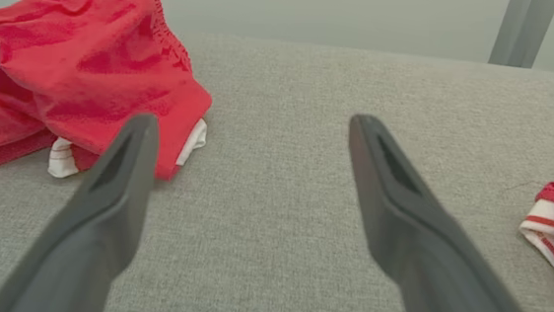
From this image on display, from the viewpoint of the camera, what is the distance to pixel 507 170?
338 mm

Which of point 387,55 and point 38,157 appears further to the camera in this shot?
point 387,55

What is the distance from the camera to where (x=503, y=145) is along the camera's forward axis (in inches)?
14.21

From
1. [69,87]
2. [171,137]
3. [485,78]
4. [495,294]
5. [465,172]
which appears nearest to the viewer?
[495,294]

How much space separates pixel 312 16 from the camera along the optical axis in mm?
774

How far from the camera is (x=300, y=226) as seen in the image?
27.7 centimetres

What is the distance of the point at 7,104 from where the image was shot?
0.28 meters

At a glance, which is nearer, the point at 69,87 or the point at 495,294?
the point at 495,294

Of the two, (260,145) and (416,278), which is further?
(260,145)

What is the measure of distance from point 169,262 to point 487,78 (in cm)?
35.4

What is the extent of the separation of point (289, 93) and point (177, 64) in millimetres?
96

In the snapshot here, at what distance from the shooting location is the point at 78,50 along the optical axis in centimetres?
27.0

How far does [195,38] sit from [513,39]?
55.7 centimetres

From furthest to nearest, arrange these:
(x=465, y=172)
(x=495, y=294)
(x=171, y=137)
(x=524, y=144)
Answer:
(x=524, y=144), (x=465, y=172), (x=171, y=137), (x=495, y=294)

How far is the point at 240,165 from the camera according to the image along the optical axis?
313 mm

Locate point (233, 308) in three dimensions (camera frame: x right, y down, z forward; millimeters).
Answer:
(-21, 72, 236)

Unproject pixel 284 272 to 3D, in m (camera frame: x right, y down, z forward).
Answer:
(0.003, 0.059, 0.254)

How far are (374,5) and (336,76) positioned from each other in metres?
0.38

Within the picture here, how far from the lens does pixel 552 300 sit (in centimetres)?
25.9

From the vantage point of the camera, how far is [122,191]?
0.08m

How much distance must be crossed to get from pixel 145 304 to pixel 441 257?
0.19 meters

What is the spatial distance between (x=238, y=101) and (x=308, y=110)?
55 mm

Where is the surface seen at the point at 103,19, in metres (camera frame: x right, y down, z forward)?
(-0.117, -0.092, 0.307)
